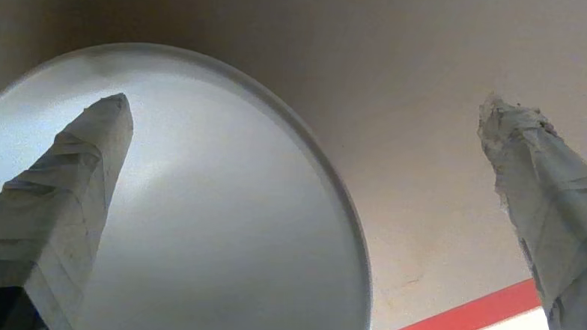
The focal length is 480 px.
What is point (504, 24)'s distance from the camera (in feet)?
0.529

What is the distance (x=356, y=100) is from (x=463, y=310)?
3.10 inches

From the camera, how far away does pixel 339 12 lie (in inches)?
6.68

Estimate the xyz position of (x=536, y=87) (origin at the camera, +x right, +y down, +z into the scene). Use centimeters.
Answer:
(8.0, -2.6, 16.1)

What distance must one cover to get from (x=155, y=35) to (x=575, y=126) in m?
0.149

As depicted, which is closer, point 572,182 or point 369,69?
point 572,182

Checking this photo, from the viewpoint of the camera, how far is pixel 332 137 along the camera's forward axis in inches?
6.81

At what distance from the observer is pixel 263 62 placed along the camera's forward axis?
0.175m

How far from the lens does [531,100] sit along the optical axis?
16.1 centimetres

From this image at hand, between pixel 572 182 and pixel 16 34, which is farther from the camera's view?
pixel 16 34

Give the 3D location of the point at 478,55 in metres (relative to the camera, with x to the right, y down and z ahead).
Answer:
(0.062, -0.037, 0.163)

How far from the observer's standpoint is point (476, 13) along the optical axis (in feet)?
0.533

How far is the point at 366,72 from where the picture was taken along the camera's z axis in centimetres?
17.0

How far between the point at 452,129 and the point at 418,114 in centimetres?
1.2

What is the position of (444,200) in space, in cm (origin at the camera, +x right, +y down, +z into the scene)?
(5.1, 1.2, 16.7)

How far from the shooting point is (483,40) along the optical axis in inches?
6.40

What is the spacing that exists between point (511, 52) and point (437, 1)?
0.030 metres

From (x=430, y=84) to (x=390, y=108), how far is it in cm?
1.6

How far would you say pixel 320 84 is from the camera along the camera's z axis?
0.566 feet

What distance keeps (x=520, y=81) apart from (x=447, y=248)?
6.1 cm
